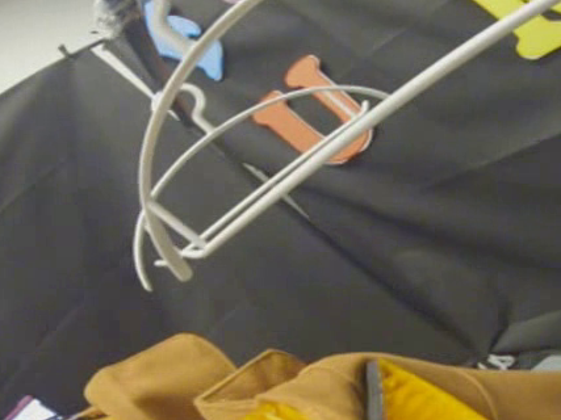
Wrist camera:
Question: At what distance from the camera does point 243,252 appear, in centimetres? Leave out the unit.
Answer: 104.1

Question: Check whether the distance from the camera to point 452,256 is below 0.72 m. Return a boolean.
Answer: false

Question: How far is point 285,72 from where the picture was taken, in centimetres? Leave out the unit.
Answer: 81.2

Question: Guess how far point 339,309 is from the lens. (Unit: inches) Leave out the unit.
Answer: 43.9

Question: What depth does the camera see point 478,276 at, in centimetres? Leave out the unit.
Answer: 102.3

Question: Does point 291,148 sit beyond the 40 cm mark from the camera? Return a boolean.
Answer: true

